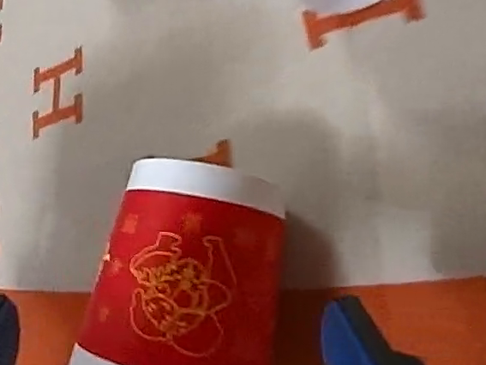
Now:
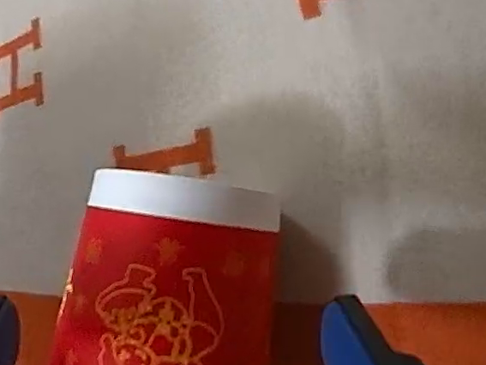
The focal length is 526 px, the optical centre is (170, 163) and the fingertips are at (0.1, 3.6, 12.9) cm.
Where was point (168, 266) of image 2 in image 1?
[191, 234]
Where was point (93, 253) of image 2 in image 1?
[129, 225]
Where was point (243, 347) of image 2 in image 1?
[251, 309]
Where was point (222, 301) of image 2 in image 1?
[235, 266]
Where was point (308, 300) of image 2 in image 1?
[308, 286]
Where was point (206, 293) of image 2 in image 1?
[222, 257]
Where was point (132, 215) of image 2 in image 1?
[164, 194]
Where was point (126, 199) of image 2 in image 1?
[159, 181]
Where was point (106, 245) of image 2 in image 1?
[141, 218]
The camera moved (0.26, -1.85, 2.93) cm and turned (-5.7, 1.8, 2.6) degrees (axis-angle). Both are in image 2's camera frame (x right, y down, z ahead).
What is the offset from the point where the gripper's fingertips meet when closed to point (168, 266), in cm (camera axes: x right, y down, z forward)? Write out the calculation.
Same point in image 1: (191, 234)
Lens distortion: small
With the camera's turn undone = (191, 234) rotated by (5.7, -1.8, -2.6) degrees = (176, 181)
Disparity in y = 181 - 266 = -85 px
Pixels from centre = 181 - 163 = 18 px
Depth = (focal length × move down - pixels from centre × move ahead) / disparity = (526 × (-1.85) - 18 × 2.93) / (-85) = (-973.1 - 52.74) / (-85) = -1025.84 / (-85) = 12.1 cm
Right of the camera = (x - centre x) × depth / focal length = (168 - 170) × 12.1 / 526 = 0.0 cm
Down from the camera = (y - centre y) × depth / focal length = (266 - 163) × 12.1 / 526 = 2.4 cm
From the fingertips = (right, down, depth) - fingertips = (0.0, 2.4, 12.1) - (0.1, 3.6, 12.9) = (-0.1, -1.2, -0.8) cm
Is that point where the fingertips would close? maybe
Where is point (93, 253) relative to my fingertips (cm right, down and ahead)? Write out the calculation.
Same point in image 1: (129, 225)
Lens distortion: small
With the camera's turn undone = (129, 225) rotated by (5.7, -1.8, -2.6) degrees = (114, 175)
Disparity in y = 175 - 253 = -78 px
Pixels from centre = 175 - 163 = 12 px
Depth = (focal length × move down - pixels from centre × move ahead) / disparity = (526 × (-1.85) - 12 × 2.93) / (-78) = (-973.1 - 35.16) / (-78) = -1008.26 / (-78) = 12.9 cm
Right of the camera = (x - centre x) × depth / focal length = (93 - 170) × 12.9 / 526 = -1.9 cm
Down from the camera = (y - centre y) × depth / focal length = (253 - 163) × 12.9 / 526 = 2.2 cm
From the fingertips = (right, down, depth) - fingertips = (-1.9, 2.2, 12.9) - (0.1, 3.6, 12.9) = (-2.0, -1.4, 0.0) cm
Is that point where the fingertips would close? maybe
